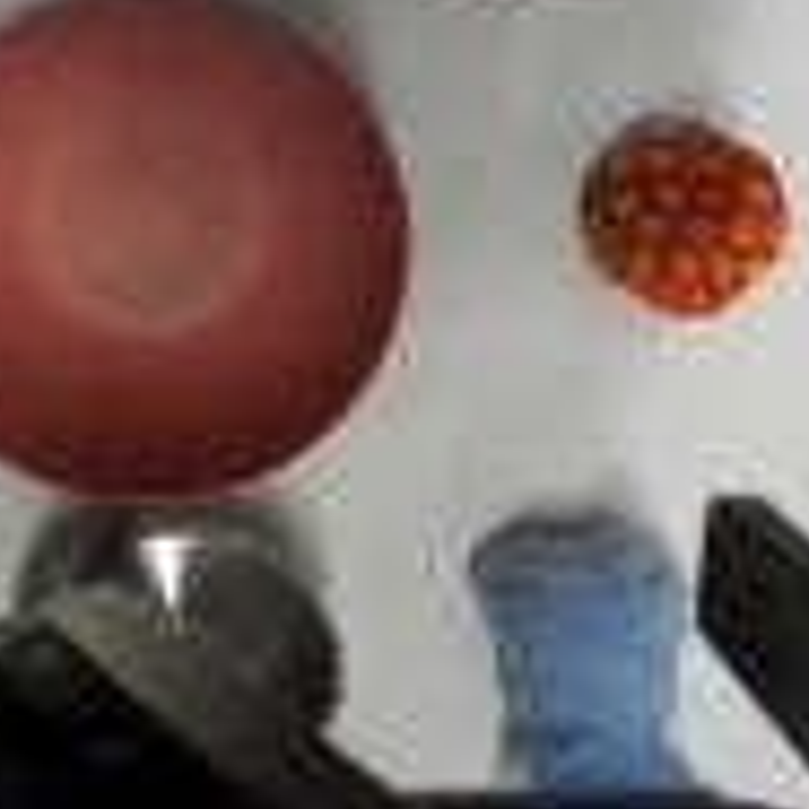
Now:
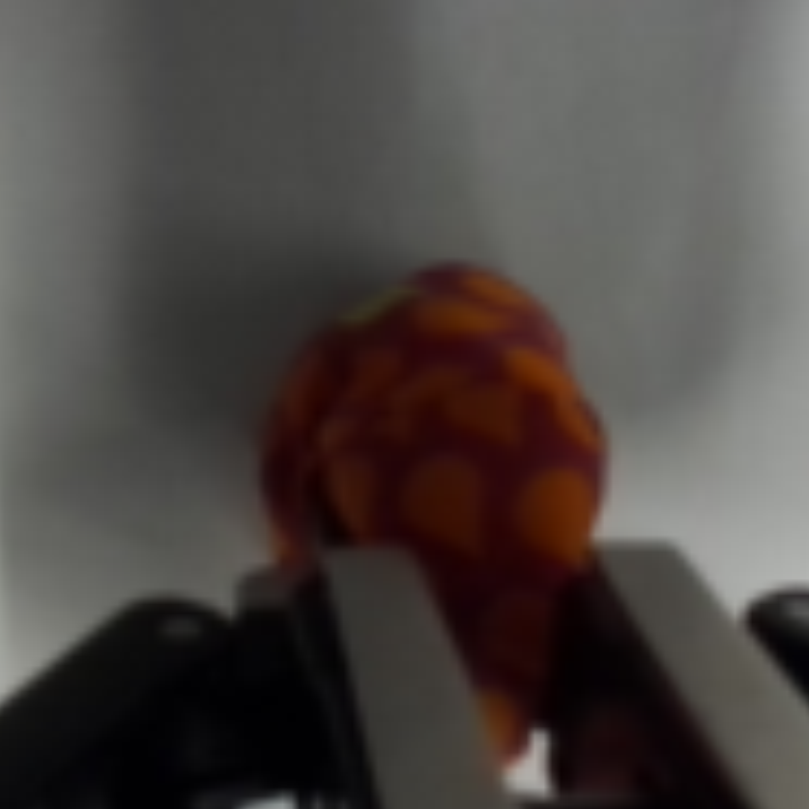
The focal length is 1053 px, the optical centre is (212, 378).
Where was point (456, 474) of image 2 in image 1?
[682, 180]
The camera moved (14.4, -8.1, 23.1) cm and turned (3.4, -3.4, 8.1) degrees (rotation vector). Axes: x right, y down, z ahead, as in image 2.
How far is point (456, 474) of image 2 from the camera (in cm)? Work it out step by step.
Same point in image 1: (682, 180)
Lens distortion: small
Corrected for the turn = (682, 180) rotated by (-3.4, 3.4, -8.1) degrees = (724, 170)
Disparity in y = 170 - 474 = -304 px
Pixels from centre = 170 - 378 = -208 px
Depth = (focal length × move down - pixels from centre × move ahead) / disparity = (1053 × (-8.1) - (-208) × 23.1) / (-304) = (-8529.3 - (-4804.8)) / (-304) = -3724.5 / (-304) = 12.3 cm
